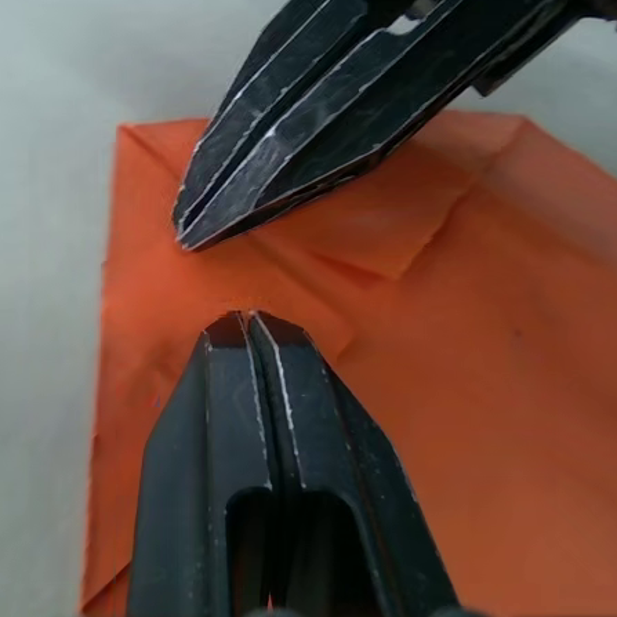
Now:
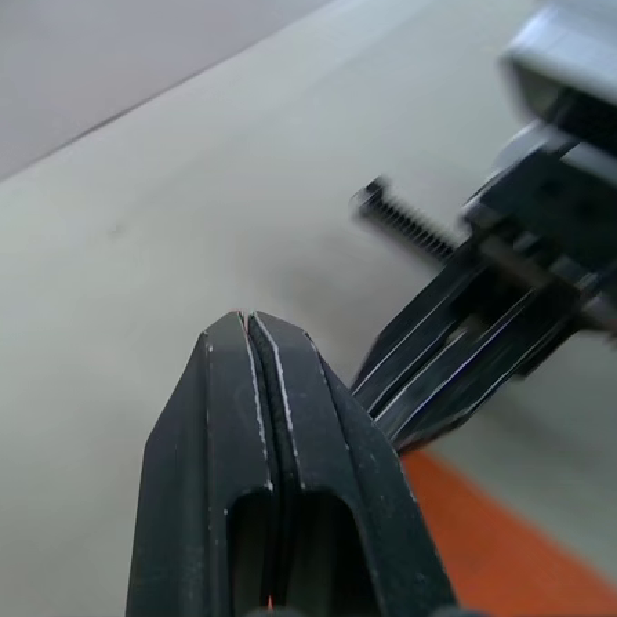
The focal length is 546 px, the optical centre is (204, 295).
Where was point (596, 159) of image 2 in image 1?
out of view
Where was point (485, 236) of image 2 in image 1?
moved
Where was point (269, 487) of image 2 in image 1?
on the gripper
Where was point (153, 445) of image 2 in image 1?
on the gripper
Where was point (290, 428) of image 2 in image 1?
on the gripper
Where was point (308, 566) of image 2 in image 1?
on the gripper
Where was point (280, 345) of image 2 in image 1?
on the gripper
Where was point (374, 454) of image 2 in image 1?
on the gripper
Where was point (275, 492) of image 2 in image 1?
on the gripper
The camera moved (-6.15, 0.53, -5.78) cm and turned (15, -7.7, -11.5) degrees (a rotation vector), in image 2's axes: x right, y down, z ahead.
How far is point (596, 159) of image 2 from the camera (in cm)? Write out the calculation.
In image 1: out of view, so can't triangulate
Depth by eye ≈ 13.1 cm
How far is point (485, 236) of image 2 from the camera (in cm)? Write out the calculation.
In image 1: it moved, so can't triangulate
Depth by eye ≈ 13.9 cm
